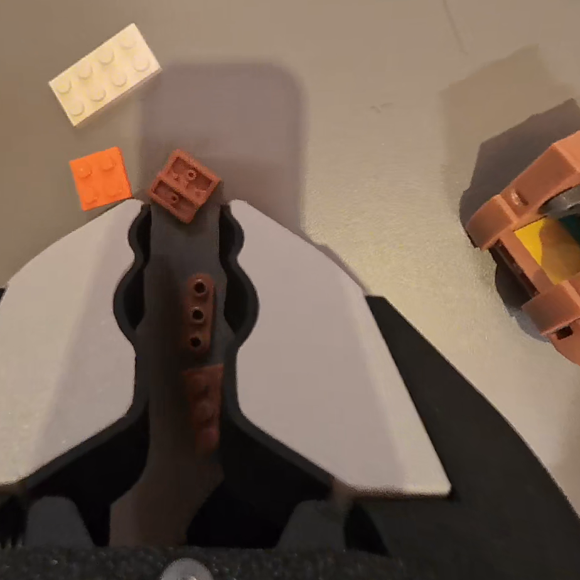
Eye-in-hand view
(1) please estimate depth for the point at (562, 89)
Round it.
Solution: 15 centimeters
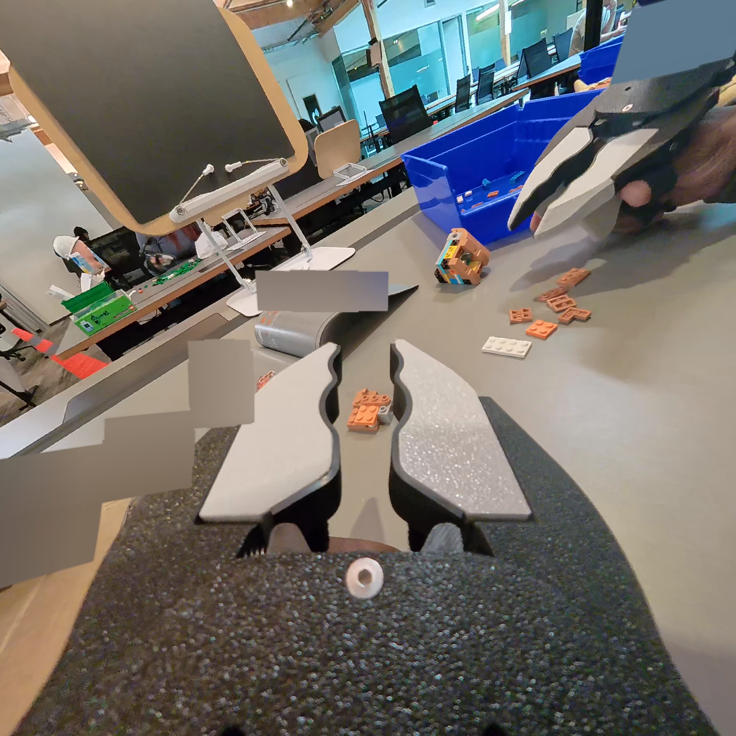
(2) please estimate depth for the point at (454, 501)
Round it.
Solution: 7 centimeters
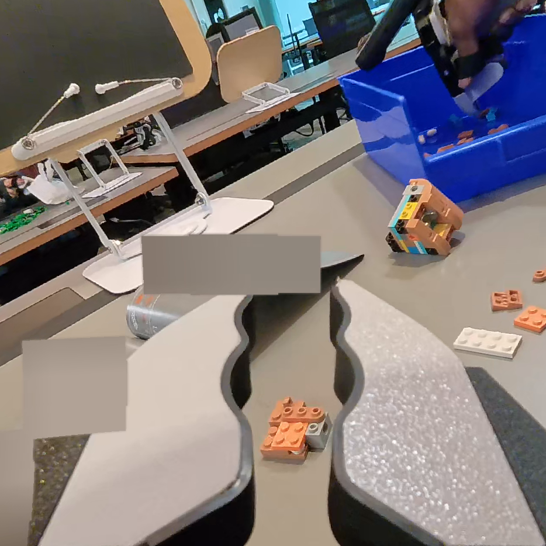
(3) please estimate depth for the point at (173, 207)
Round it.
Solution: 229 centimeters
